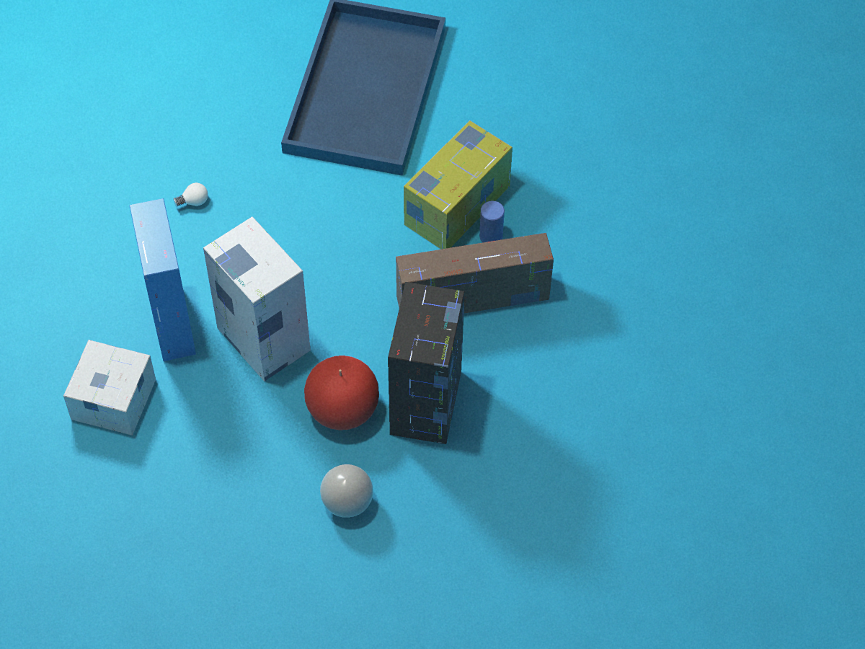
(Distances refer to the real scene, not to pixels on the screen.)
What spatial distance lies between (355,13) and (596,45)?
310mm

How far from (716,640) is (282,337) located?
57.0cm

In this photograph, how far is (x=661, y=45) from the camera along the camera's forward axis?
2.328 meters

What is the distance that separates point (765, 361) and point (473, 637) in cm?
47.4

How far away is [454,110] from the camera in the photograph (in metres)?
2.270

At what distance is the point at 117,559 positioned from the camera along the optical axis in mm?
1945

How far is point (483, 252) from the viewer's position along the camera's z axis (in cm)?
205.6

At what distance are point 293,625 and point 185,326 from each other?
35.7 centimetres

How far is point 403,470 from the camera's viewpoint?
6.575 ft

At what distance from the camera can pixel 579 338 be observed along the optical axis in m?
2.096

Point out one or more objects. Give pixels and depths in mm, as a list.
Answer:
- cylinder (491, 221): 2120 mm
- box (258, 298): 1926 mm

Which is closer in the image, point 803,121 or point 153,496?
point 153,496

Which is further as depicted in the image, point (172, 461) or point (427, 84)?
point (427, 84)

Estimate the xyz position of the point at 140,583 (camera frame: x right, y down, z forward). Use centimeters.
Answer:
(-30.8, 27.3, 193.1)

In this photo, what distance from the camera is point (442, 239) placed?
7.013 feet

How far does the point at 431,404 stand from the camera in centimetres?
195.1

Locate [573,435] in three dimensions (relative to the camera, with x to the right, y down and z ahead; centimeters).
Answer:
(15.6, 12.3, 202.9)
